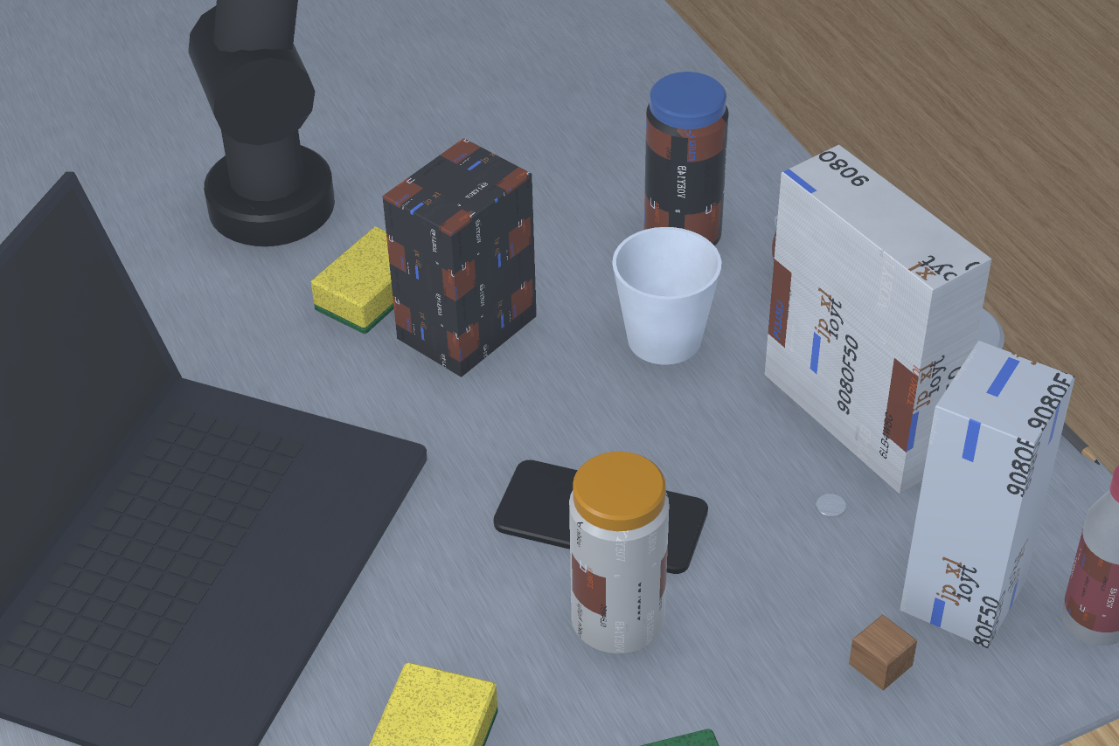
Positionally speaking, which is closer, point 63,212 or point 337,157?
point 63,212

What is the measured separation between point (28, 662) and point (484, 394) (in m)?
0.41

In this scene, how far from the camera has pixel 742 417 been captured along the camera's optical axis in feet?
4.97

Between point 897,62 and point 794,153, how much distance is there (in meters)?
1.24

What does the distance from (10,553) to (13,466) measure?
6.2cm

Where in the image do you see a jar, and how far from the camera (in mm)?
(618, 551), 1268 mm

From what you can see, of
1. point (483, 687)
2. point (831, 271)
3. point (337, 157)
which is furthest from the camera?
point (337, 157)

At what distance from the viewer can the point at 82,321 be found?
143.4 cm

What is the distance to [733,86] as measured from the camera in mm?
1826

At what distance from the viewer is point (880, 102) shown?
2.85m

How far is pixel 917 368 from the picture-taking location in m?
1.36

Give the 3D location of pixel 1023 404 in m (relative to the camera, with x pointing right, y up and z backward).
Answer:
(0.296, -0.020, -1.229)

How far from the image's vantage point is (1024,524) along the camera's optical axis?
4.222ft

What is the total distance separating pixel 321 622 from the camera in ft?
4.47

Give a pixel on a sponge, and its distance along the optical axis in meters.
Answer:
[357,284], 1.584 meters

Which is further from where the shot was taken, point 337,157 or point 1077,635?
point 337,157

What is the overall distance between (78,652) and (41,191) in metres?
0.54

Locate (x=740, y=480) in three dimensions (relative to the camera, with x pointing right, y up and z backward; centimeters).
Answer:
(13.8, -8.2, -146.7)

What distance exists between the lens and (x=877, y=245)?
4.402 ft
